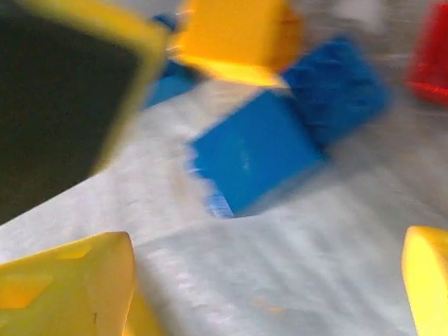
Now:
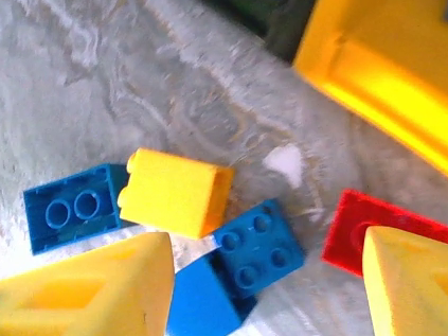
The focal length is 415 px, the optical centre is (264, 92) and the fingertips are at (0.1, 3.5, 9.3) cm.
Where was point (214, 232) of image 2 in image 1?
[281, 71]
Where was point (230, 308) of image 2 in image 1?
[302, 145]
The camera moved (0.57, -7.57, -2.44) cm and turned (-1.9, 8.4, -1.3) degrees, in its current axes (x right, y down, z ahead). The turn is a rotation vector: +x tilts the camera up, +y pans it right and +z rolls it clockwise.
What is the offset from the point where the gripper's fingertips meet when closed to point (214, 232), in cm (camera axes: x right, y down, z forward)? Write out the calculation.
Match in image 1: (281, 71)
Lens distortion: small
With the camera's turn undone = (281, 71) rotated by (1.9, -8.4, 1.3) degrees = (221, 57)
Disparity in y = 57 - 232 = -175 px
Pixels from centre = 57 - 92 = -35 px
Depth = (focal length * move down - pixels from centre * move ahead) / disparity = (415 * (-7.57) - (-35) * (-2.44)) / (-175) = (-3141.55 - 85.4) / (-175) = -3226.95 / (-175) = 18.4 cm
Right of the camera = (x - centre x) * depth / focal length = (214 - 264) * 18.4 / 415 = -2.2 cm
Down from the camera = (y - centre y) * depth / focal length = (232 - 92) * 18.4 / 415 = 6.2 cm
Offset = (right, down, depth) - fingertips = (-2.2, 6.2, 18.4) - (0.1, 3.5, 9.3) = (-2.3, 2.7, 9.1) cm
Between the fingers? no
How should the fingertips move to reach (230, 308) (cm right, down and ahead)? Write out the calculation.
Match in image 1: (302, 145)
Lens distortion: small
With the camera's turn undone = (302, 145) rotated by (1.9, -8.4, 1.3) degrees = (240, 131)
Disparity in y = 131 - 308 = -177 px
Pixels from centre = 131 - 92 = 39 px
Depth = (focal length * move down - pixels from centre * move ahead) / disparity = (415 * (-7.57) - 39 * (-2.44)) / (-177) = (-3141.55 - (-95.16)) / (-177) = -3046.39 / (-177) = 17.2 cm
Right of the camera = (x - centre x) * depth / focal length = (230 - 264) * 17.2 / 415 = -1.4 cm
Down from the camera = (y - centre y) * depth / focal length = (308 - 92) * 17.2 / 415 = 9.0 cm
Offset = (right, down, depth) - fingertips = (-1.4, 9.0, 17.2) - (0.1, 3.5, 9.3) = (-1.5, 5.5, 7.9) cm
Between the fingers? no
